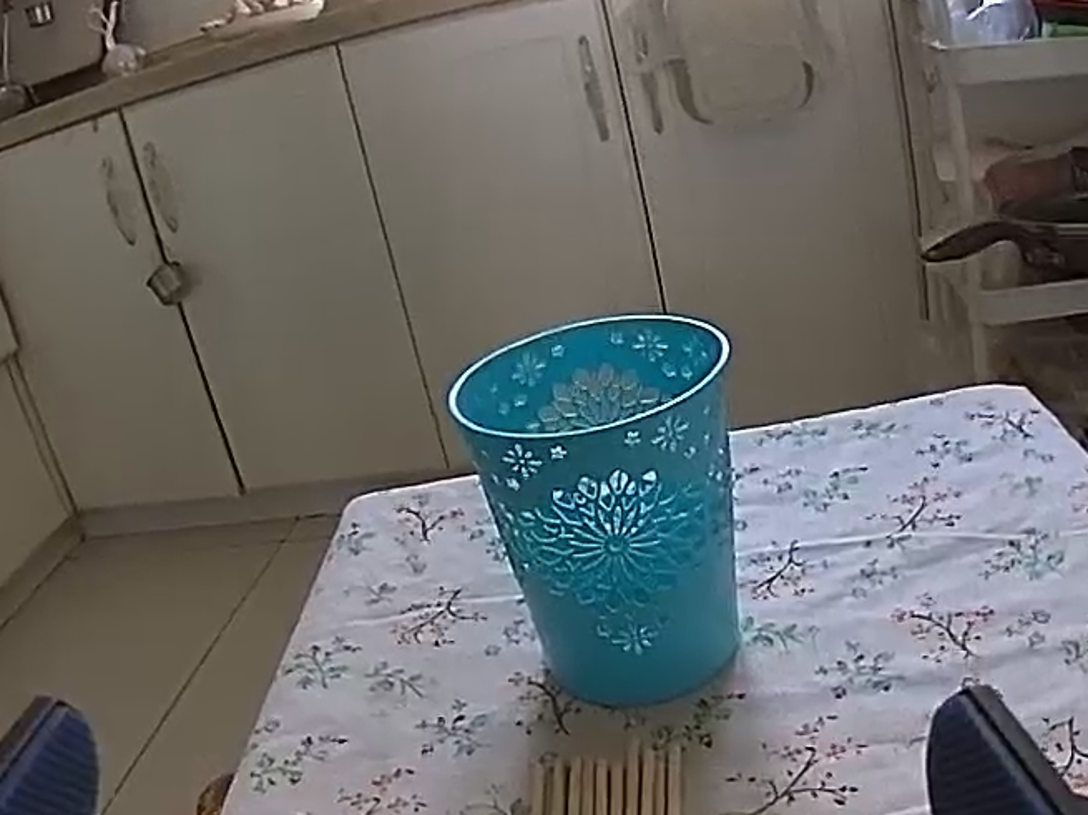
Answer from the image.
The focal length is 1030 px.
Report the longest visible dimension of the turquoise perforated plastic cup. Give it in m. 0.194 m
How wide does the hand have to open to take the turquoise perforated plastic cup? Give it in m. 0.110 m
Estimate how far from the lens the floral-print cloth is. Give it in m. 0.468 m
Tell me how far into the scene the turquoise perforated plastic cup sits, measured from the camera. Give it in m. 0.430 m
